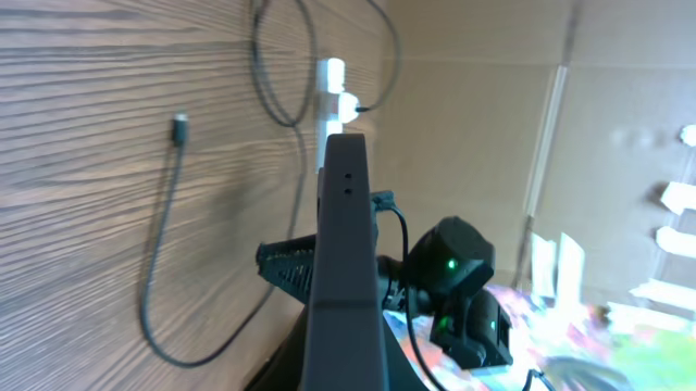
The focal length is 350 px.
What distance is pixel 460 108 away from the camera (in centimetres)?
92.9

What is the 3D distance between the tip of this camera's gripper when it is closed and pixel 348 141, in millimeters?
58

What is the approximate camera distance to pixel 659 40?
0.762m

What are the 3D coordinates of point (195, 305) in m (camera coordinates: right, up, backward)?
(-0.174, -0.124, -0.397)

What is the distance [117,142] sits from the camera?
0.928 ft

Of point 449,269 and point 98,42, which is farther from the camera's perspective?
point 449,269

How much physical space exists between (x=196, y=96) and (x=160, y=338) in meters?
0.248

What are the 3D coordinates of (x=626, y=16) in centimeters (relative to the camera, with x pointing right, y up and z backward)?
(61.2, 39.5, -77.1)

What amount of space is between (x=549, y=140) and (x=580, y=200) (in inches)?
6.73

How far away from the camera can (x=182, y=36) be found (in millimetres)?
327

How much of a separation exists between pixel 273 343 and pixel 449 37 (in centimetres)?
81.9

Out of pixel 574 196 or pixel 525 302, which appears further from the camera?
pixel 525 302

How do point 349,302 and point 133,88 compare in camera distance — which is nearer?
point 349,302

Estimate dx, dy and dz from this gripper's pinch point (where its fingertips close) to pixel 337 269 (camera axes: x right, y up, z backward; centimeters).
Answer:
(-0.2, 1.7, 1.6)

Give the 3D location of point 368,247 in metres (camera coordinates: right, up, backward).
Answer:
(0.005, -0.012, -0.084)

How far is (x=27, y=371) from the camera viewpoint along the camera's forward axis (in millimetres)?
246

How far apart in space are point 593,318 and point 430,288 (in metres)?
0.846

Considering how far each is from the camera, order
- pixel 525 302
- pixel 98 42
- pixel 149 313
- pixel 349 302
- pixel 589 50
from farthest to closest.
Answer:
pixel 525 302 > pixel 589 50 > pixel 149 313 > pixel 98 42 > pixel 349 302

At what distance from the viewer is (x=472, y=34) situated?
0.880 meters

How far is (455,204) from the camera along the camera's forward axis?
993mm

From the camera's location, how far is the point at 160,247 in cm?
33.8

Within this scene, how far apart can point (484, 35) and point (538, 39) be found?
125 mm

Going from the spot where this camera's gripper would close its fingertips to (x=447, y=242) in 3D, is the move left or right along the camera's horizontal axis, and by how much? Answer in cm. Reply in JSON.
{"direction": "right", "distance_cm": 9.6}

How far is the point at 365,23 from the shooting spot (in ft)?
2.611

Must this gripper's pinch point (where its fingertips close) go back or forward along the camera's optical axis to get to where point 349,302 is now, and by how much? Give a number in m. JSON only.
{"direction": "back", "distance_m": 0.022}

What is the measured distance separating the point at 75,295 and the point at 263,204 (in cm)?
26.0

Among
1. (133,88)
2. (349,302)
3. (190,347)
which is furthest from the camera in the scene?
(190,347)
